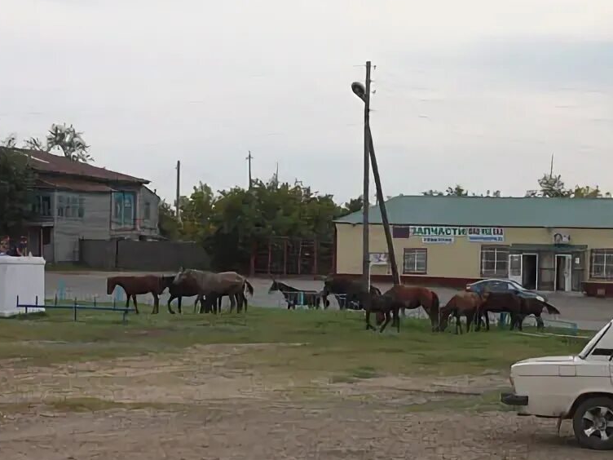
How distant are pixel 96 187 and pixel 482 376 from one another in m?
56.0

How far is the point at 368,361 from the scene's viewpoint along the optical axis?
21110 mm

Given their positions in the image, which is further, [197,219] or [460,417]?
[197,219]

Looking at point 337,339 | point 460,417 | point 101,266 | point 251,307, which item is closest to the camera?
point 460,417

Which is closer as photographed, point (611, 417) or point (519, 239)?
point (611, 417)

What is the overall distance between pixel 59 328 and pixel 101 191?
153 feet

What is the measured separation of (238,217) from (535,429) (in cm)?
5534

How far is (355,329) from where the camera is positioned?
2847 centimetres

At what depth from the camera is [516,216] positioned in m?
60.0

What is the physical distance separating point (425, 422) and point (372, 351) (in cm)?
962

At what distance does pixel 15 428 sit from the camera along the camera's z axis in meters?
12.4

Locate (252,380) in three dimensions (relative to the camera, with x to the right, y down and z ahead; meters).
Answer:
(-0.93, 2.58, 17.96)

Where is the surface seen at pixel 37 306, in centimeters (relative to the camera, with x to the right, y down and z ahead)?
(-747, 212, 2908)

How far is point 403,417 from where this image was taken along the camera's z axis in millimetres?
13939

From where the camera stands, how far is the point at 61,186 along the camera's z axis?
226 feet

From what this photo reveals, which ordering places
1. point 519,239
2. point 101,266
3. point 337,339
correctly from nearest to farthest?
point 337,339
point 519,239
point 101,266

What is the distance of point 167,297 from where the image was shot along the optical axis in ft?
151

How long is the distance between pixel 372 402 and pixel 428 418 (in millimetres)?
1766

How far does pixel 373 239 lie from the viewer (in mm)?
59983

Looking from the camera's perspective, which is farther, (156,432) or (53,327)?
(53,327)

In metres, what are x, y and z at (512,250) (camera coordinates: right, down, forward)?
(11.46, 1.16, 58.32)

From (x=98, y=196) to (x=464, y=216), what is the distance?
85.0ft

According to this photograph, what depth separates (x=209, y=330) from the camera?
26.7m
